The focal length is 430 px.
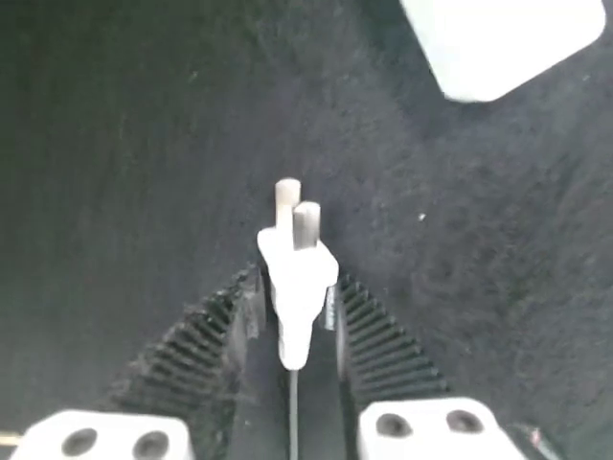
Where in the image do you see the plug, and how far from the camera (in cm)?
[298,260], 10.9 cm

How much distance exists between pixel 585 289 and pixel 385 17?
0.325 feet

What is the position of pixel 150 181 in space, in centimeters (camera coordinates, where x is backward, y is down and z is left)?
(-11.0, -1.1, 3.8)

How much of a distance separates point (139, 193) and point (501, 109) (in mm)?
94

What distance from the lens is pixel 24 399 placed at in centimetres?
12.7

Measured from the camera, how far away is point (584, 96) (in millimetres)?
112

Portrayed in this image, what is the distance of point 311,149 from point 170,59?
0.129ft

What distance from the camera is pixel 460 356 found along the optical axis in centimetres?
13.5

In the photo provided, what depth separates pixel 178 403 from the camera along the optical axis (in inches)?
3.17

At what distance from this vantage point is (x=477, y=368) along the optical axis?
13.7 cm

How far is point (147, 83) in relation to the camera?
0.335 ft

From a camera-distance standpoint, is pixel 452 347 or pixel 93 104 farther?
pixel 452 347

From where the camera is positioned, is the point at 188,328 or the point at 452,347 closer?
the point at 188,328

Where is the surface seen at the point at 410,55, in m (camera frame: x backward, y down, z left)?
(-0.105, -0.041, -0.026)

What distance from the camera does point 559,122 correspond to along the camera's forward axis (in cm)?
11.4

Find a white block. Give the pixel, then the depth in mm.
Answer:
(488,43), 86 mm

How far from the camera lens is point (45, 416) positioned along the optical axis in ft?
0.42

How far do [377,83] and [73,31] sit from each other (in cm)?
7.1
